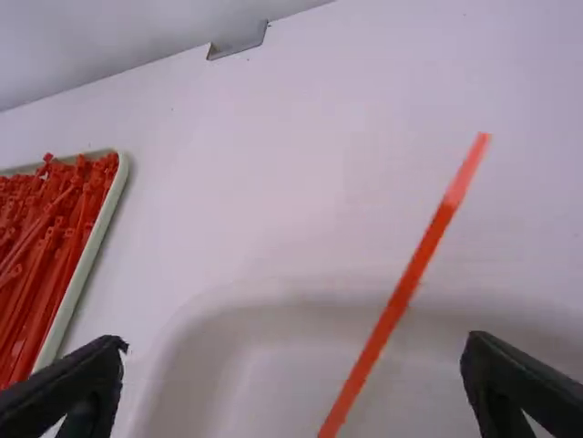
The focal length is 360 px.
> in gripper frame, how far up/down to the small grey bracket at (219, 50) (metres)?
The gripper should go 0.073 m up.
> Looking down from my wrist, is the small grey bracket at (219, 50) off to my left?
yep
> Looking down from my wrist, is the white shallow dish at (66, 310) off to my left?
yep
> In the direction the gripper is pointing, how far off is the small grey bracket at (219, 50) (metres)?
0.330 m in the pointing direction.
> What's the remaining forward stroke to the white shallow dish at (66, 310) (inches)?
I'd say 5.1 in.
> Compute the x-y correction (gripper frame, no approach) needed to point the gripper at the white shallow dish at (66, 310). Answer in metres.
You'd move 0.164 m left and 0.094 m down.
